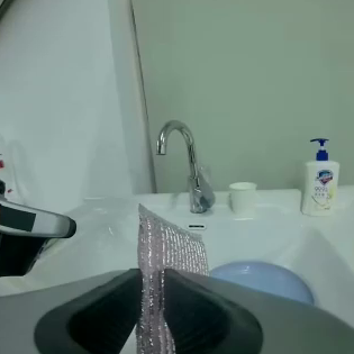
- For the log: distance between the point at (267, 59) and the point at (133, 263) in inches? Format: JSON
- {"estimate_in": 33.8}
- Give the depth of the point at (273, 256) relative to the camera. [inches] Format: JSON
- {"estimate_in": 15.3}
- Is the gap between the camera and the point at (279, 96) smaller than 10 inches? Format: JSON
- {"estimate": false}
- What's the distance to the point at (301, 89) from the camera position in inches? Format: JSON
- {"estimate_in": 20.8}
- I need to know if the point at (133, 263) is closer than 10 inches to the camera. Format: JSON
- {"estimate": false}
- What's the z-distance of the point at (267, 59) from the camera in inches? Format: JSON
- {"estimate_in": 21.3}
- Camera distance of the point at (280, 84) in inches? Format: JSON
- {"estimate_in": 21.6}
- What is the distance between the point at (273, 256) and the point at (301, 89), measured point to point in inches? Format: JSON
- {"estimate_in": 22.8}
